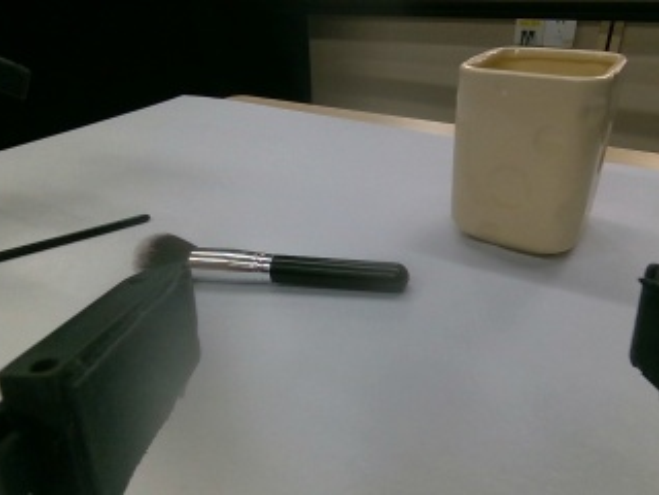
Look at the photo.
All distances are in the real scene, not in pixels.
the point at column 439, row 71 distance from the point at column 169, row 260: 1.460 m
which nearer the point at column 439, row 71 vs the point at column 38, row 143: the point at column 38, row 143
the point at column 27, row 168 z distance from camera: 0.487 m
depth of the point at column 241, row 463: 0.177 m
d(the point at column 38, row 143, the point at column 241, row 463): 0.532 m
